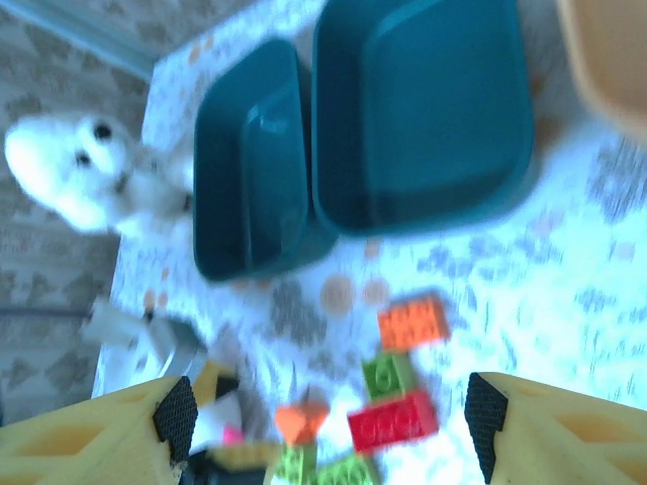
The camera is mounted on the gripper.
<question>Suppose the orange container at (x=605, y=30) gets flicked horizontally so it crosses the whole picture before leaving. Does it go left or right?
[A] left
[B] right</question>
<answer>[A]</answer>
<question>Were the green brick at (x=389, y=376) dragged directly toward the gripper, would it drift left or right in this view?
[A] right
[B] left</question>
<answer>[B]</answer>
